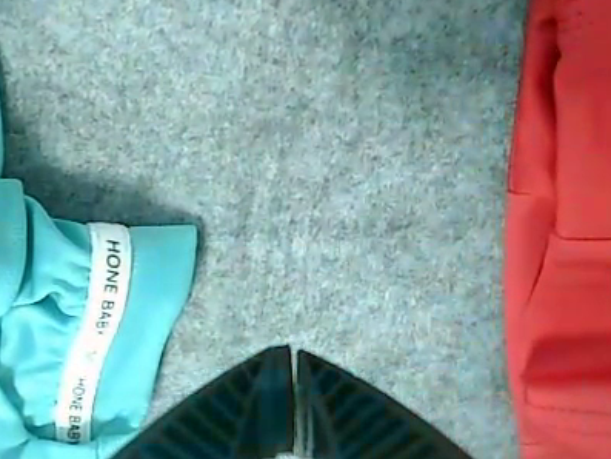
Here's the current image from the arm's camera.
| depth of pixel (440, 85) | 7.1 in |
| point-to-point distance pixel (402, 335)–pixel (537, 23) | 3.7 in |
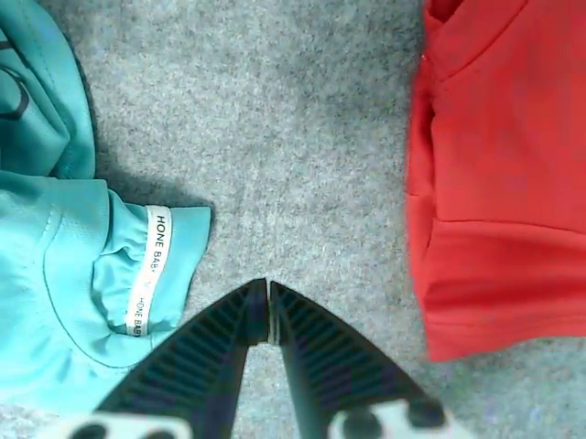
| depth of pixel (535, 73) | 6.7 in |
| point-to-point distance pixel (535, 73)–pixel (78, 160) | 7.7 in |
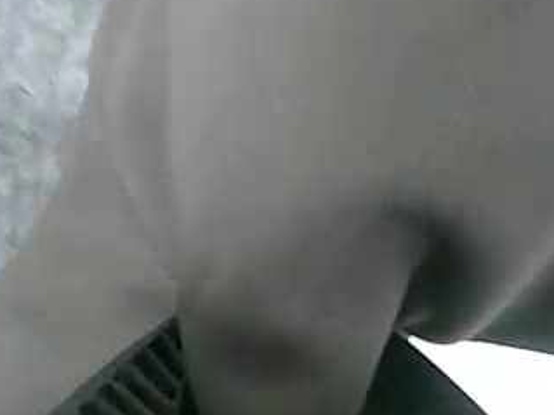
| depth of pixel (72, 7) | 8.9 in |
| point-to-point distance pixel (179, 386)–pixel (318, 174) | 1.4 in |
